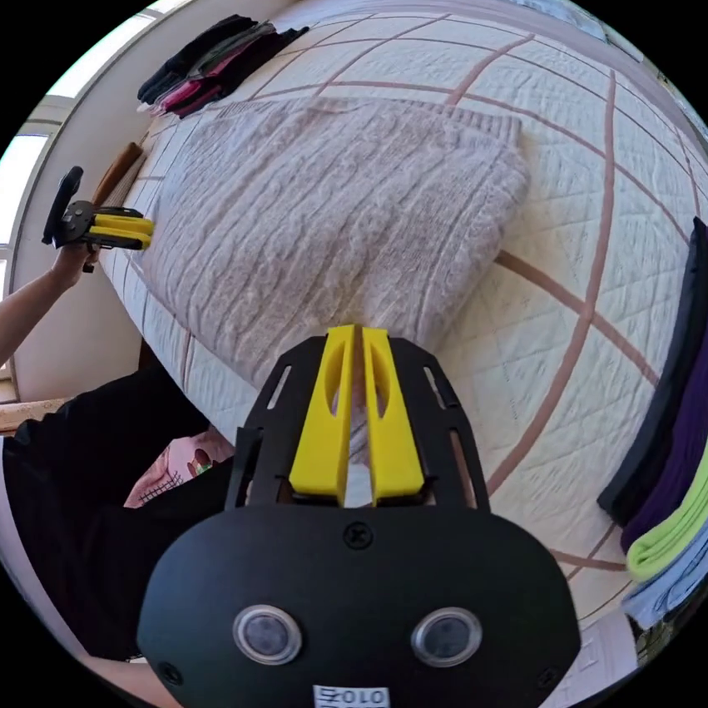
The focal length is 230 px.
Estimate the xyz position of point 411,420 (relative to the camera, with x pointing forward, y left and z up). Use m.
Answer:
(0.076, -0.020, -0.023)

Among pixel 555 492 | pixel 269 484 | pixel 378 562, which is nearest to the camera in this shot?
pixel 378 562

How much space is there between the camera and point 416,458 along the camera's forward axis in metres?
0.065

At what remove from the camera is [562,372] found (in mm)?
126

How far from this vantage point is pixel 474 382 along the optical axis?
150 millimetres

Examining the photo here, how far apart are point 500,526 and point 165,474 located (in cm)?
106.2

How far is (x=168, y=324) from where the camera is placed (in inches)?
9.99

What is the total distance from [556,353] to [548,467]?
89 mm

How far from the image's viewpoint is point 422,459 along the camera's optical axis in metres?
0.065

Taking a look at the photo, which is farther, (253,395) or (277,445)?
(253,395)

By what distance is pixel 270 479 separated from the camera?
6.0cm

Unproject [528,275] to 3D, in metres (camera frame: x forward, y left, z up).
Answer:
(0.135, -0.126, 0.058)

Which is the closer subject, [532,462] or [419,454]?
[419,454]

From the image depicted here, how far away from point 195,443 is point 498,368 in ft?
2.625

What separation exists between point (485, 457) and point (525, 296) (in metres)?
0.121

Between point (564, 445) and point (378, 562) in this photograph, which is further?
point (564, 445)

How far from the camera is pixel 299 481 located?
0.197 feet

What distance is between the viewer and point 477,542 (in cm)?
3.9

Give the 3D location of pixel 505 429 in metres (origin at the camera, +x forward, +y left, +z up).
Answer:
(0.141, -0.109, -0.054)

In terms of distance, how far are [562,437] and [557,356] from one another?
62mm

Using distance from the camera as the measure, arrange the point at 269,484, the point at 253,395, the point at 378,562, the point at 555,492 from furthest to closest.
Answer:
the point at 253,395 > the point at 555,492 > the point at 269,484 > the point at 378,562

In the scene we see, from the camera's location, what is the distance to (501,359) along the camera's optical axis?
143 millimetres

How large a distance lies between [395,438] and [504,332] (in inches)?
4.88
